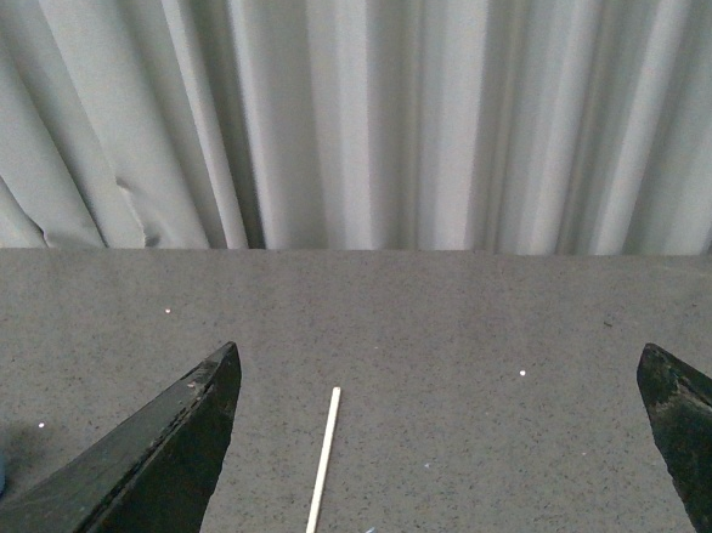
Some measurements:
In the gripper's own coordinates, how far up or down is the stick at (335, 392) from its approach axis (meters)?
0.282 down
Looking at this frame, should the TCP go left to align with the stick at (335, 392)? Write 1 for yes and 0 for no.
1
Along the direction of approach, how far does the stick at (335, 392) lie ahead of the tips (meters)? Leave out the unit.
0.255
